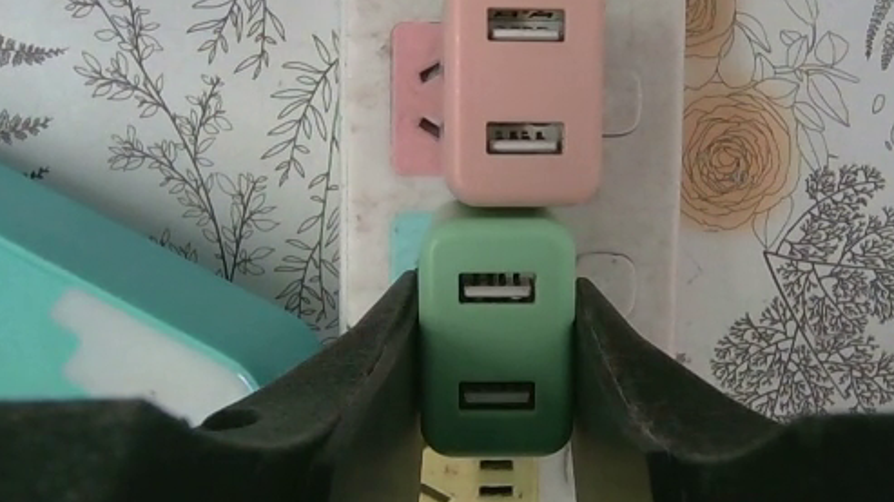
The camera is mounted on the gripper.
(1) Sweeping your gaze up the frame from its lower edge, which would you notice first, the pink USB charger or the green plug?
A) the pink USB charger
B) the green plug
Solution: B) the green plug
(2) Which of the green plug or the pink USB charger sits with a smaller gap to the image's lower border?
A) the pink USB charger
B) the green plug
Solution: B) the green plug
